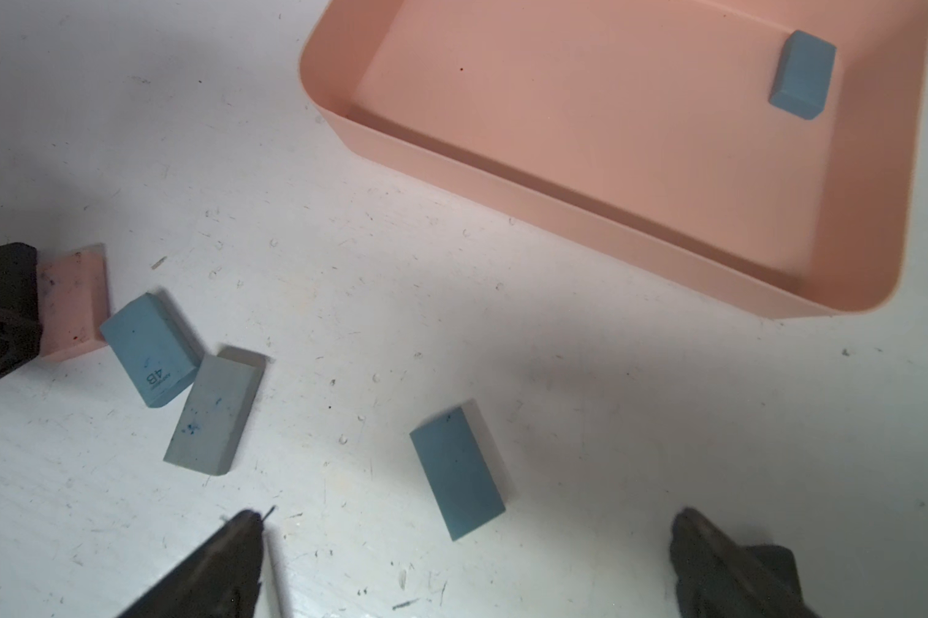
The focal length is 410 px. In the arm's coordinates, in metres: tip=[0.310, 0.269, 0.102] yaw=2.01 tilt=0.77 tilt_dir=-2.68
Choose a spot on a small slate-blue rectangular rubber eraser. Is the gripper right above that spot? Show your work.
Small slate-blue rectangular rubber eraser: at (457, 473)
Spot straight below the gripper: (473, 490)
Offset right in the picture ≈ -0.007 m
Offset up in the picture ≈ 0.007 m
Picture right, in the arm's axes = (cos(yaw), sin(yaw)) = (cos(2.01), sin(2.01)) = (-0.425, 0.905)
Picture up, in the arm's axes = (-sin(yaw), cos(yaw)) = (-0.905, -0.425)
Move = offset right × picture right + offset up × picture up = -0.007 × (-0.425, 0.905) + 0.007 × (-0.905, -0.425) = (-0.003, -0.009) m
Target = tip + move = (0.310, 0.269) + (-0.003, -0.009) = (0.307, 0.260) m
Length of the move = √((-0.003)² + (-0.009)²) = 0.009 m
Lined up (within 0.02 m)? 0.009 < 0.02, so yes
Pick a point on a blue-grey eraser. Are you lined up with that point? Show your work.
Blue-grey eraser: at (216, 411)
Spot straight below the gripper: (473, 490)
Offset right in the picture ≈ -0.112 m
Offset up in the picture ≈ 0.028 m
Picture right, in the arm's axes = (cos(yaw), sin(yaw)) = (cos(2.01), sin(2.01)) = (-0.425, 0.905)
Picture up, in the arm's axes = (-sin(yaw), cos(yaw)) = (-0.905, -0.425)
Move = offset right × picture right + offset up × picture up = -0.112 × (-0.425, 0.905) + 0.028 × (-0.905, -0.425) = (0.022, -0.113) m
Target = tip + move = (0.310, 0.269) + (0.022, -0.113) = (0.332, 0.156) m
Length of the move = √(0.022² + (-0.113)²) = 0.115 m
Lined up (within 0.02 m)? 0.115 ≥ 0.02, so no
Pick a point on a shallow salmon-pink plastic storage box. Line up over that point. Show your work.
Shallow salmon-pink plastic storage box: at (551, 72)
Spot straight below the gripper: (473, 490)
Offset right in the picture ≈ 0.043 m
Offset up in the picture ≈ 0.204 m
Picture right, in the arm's axes = (cos(yaw), sin(yaw)) = (cos(2.01), sin(2.01)) = (-0.425, 0.905)
Picture up, in the arm's axes = (-sin(yaw), cos(yaw)) = (-0.905, -0.425)
Move = offset right × picture right + offset up × picture up = 0.043 × (-0.425, 0.905) + 0.204 × (-0.905, -0.425) = (-0.203, -0.048) m
Target = tip + move = (0.310, 0.269) + (-0.203, -0.048) = (0.107, 0.221) m
Length of the move = √((-0.203)² + (-0.048)²) = 0.209 m
Lined up before moving (within 0.02 m)? 0.209 ≥ 0.02, so no
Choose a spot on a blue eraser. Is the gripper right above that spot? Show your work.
Blue eraser: at (143, 335)
Spot straight below the gripper: (473, 490)
Offset right in the picture ≈ -0.150 m
Offset up in the picture ≈ 0.059 m
Picture right, in the arm's axes = (cos(yaw), sin(yaw)) = (cos(2.01), sin(2.01)) = (-0.425, 0.905)
Picture up, in the arm's axes = (-sin(yaw), cos(yaw)) = (-0.905, -0.425)
Move = offset right × picture right + offset up × picture up = -0.150 × (-0.425, 0.905) + 0.059 × (-0.905, -0.425) = (0.010, -0.161) m
Target = tip + move = (0.310, 0.269) + (0.010, -0.161) = (0.320, 0.108) m
Length of the move = √(0.010² + (-0.161)²) = 0.161 m
Lined up (within 0.02 m)? 0.161 ≥ 0.02, so no
